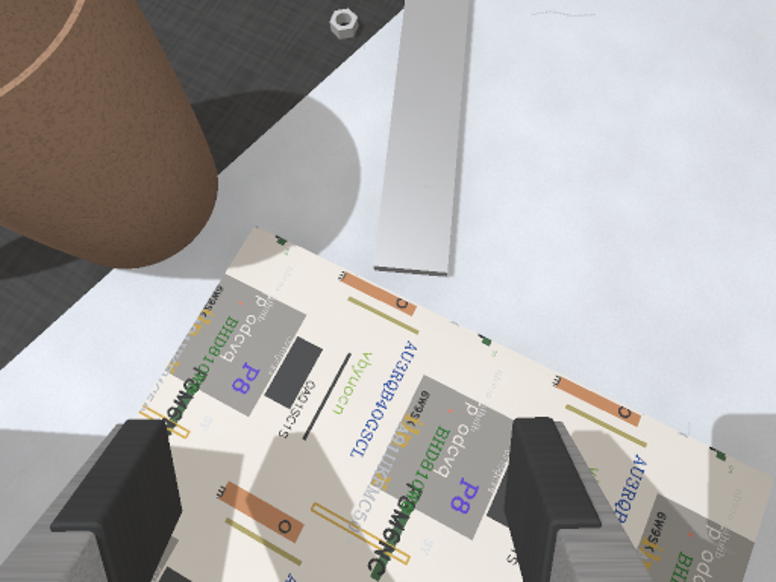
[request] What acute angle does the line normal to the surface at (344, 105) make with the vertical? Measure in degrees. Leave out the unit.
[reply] 0
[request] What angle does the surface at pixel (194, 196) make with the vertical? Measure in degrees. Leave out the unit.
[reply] 6
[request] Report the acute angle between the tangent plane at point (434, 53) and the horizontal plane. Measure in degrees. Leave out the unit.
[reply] 0
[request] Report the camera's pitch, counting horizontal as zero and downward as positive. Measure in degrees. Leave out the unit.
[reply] 74
